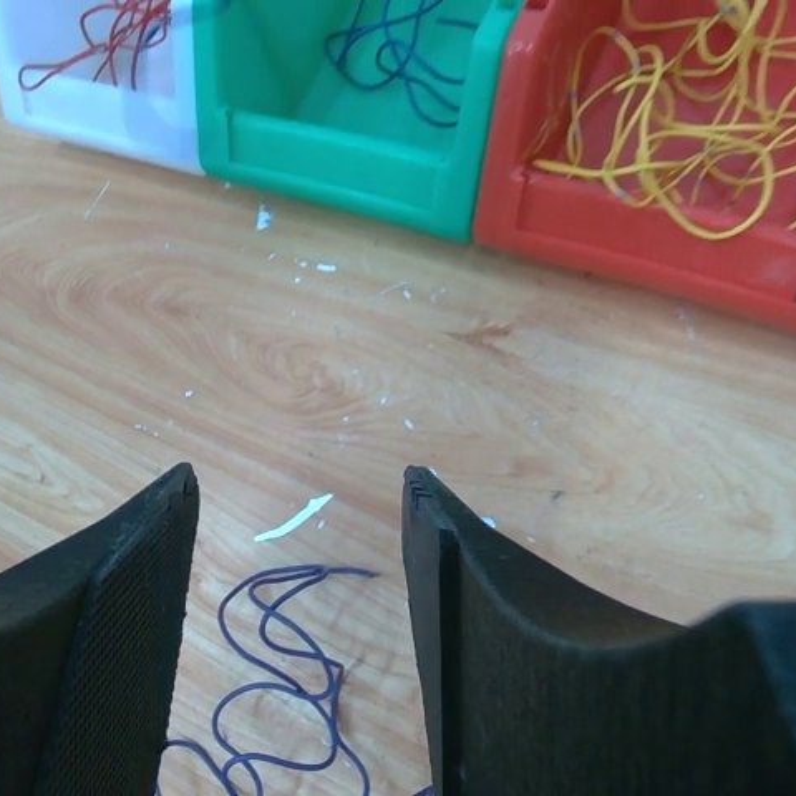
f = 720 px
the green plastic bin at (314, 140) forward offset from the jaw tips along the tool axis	16.7 centimeters
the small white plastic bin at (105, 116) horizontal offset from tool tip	left: 9.4 centimeters
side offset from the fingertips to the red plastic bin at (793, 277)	right: 14.5 centimeters
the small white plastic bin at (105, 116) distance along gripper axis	21.4 centimeters
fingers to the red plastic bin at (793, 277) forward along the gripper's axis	8.3 centimeters
